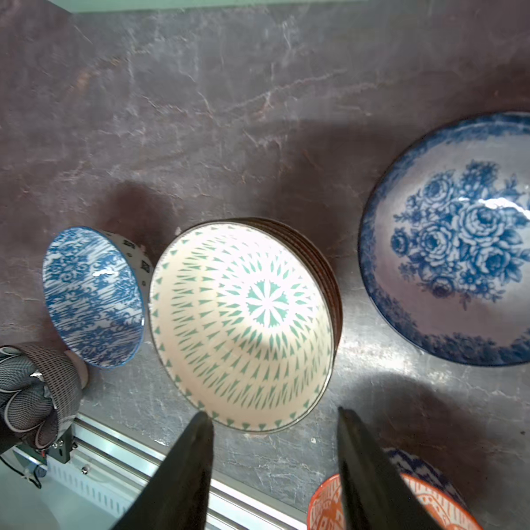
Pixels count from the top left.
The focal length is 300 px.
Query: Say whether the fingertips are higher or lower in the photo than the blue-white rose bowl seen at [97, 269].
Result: Lower.
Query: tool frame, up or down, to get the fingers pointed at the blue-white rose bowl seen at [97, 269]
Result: Down.
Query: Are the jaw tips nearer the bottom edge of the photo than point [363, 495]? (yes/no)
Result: No.
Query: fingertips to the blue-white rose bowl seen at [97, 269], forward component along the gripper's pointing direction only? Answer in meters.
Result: Approximately 0.200 m.
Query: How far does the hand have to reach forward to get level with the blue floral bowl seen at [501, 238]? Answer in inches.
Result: Approximately 4.3 in.
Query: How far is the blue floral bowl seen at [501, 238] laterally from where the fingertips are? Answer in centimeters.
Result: 14.1 cm to the right.
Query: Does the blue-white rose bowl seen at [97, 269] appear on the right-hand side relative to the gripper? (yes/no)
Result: No.
